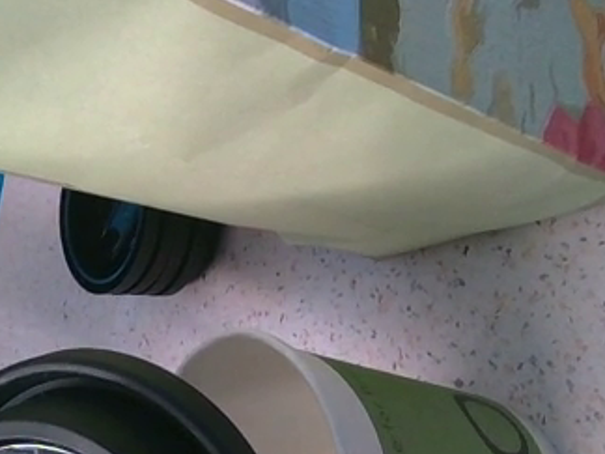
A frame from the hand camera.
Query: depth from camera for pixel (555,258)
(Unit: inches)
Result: Estimated at 9.7 inches.
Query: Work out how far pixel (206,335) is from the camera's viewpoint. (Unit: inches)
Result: I'd say 15.3 inches.
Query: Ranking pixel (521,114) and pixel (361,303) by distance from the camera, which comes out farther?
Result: That's pixel (361,303).
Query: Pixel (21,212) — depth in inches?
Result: It's roughly 25.2 inches from the lens.
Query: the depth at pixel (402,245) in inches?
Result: Roughly 10.7 inches.
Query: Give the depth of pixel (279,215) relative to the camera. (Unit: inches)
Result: Looks like 8.9 inches.
